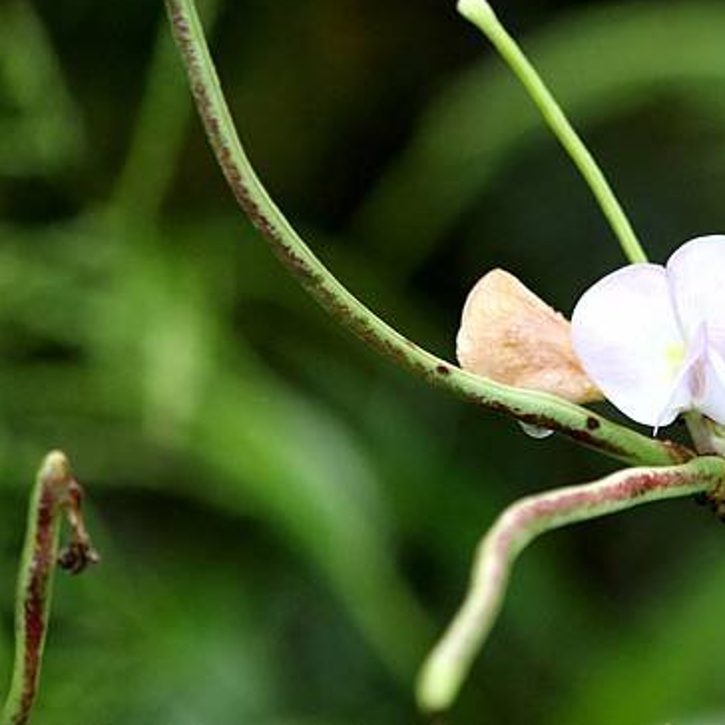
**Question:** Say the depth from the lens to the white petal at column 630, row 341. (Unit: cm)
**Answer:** 34.3cm

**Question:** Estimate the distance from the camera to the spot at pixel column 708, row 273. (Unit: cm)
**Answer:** 34.4cm

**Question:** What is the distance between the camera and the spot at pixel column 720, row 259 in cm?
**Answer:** 34.3cm

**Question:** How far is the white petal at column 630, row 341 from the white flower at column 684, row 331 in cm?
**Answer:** 0.7cm

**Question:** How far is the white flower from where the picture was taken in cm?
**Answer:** 34.5cm

